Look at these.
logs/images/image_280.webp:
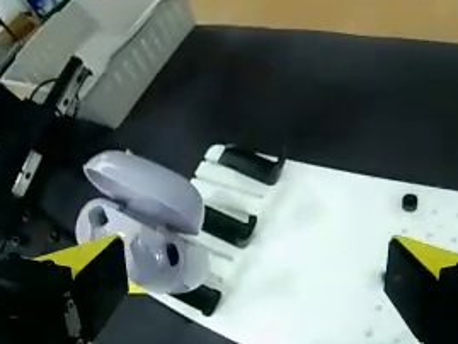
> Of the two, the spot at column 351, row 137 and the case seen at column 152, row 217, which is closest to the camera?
the case seen at column 152, row 217
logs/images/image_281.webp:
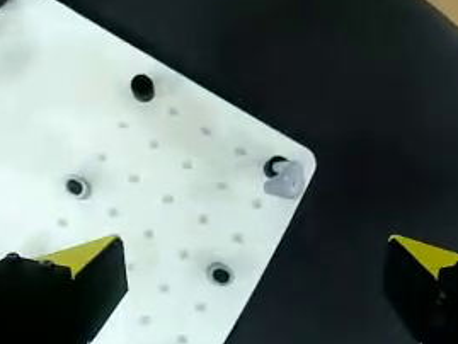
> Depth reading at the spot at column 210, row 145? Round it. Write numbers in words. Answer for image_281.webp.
nineteen centimetres
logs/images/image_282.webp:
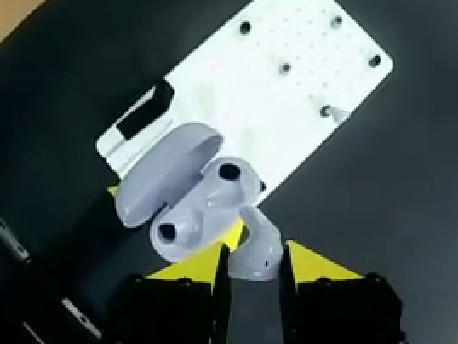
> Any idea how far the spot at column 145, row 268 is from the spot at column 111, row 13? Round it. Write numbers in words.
twenty-eight centimetres
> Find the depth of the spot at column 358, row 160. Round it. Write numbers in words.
thirty-six centimetres
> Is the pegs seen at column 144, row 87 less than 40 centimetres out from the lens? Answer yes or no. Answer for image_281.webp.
yes
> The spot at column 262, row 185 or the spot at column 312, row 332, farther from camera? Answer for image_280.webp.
the spot at column 262, row 185
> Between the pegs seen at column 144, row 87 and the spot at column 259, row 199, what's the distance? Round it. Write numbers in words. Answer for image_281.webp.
eight centimetres
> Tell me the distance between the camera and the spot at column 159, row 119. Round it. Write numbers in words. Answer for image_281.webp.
eighteen centimetres
